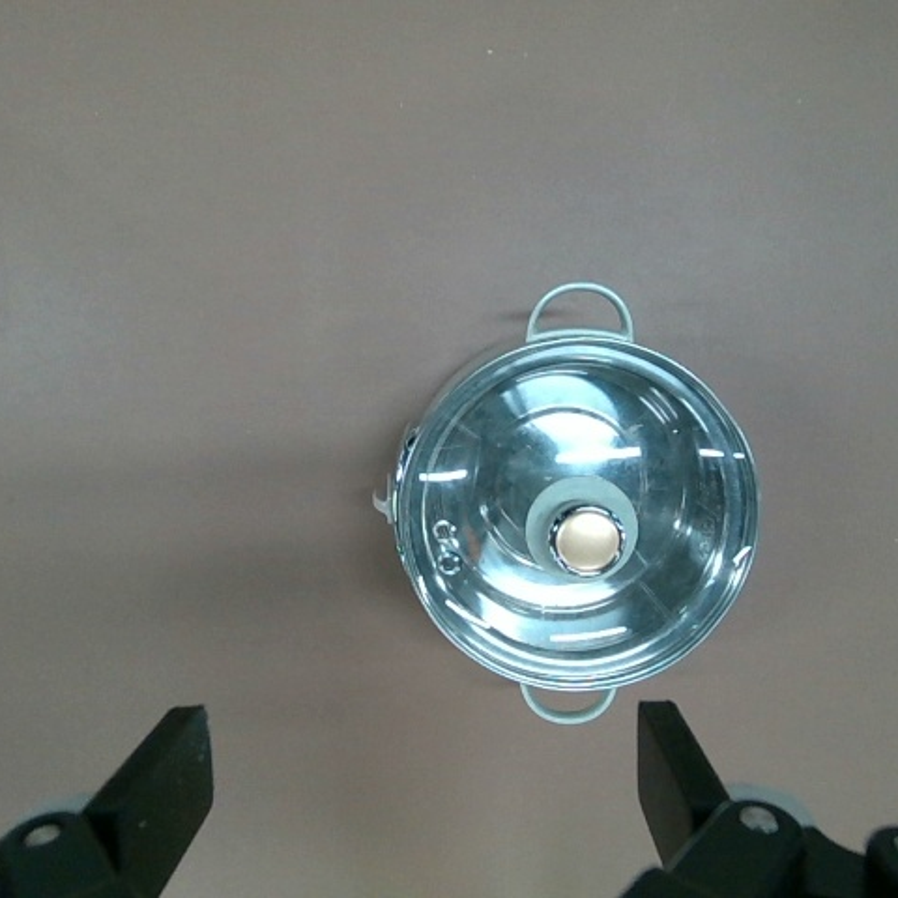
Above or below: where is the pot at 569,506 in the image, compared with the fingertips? above
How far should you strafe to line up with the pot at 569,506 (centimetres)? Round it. right 7 cm
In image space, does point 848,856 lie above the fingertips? no
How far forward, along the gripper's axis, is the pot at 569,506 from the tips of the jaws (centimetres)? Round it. around 28 cm
